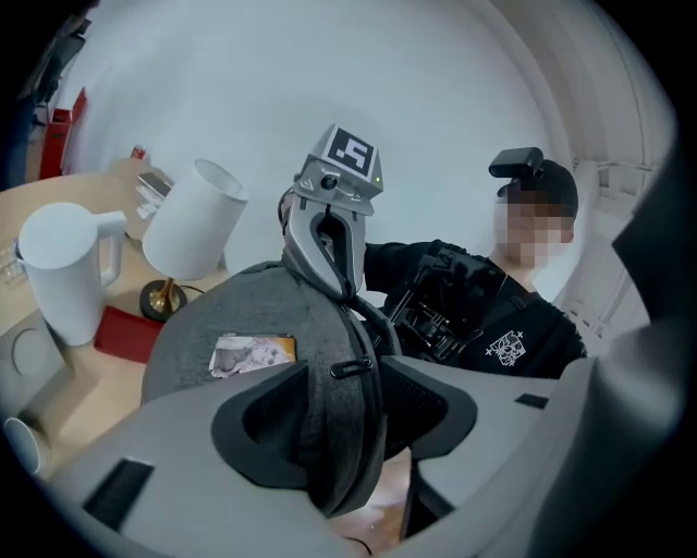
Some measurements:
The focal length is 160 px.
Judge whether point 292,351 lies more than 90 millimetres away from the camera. yes
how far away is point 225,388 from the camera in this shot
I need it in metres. 0.062 metres
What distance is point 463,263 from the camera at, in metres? 0.245 metres
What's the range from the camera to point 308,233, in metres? 0.155 metres
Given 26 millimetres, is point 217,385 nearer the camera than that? no
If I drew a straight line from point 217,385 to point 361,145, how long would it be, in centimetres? 25.4 centimetres
